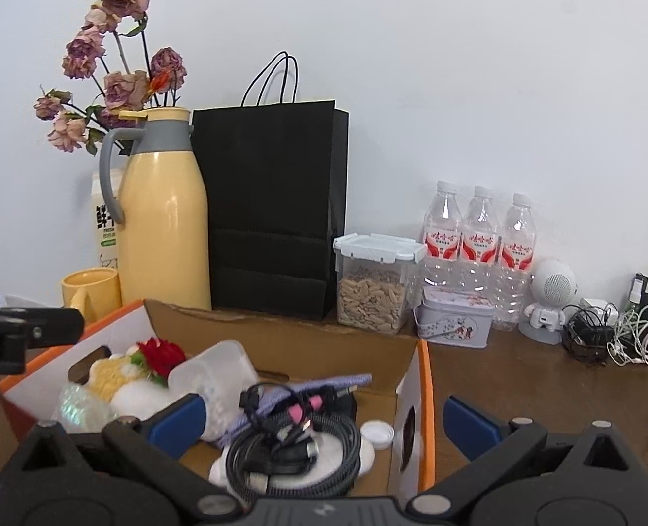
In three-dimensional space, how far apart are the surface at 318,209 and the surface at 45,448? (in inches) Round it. Looks like 19 in.
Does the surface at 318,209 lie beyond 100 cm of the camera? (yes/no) No
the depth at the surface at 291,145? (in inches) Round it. Depth: 21 in.
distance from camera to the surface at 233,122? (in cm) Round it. The camera is 55 cm from the surface at 233,122.
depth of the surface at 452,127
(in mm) I'd say 563 mm.
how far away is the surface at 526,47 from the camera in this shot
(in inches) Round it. It's 19 in away.
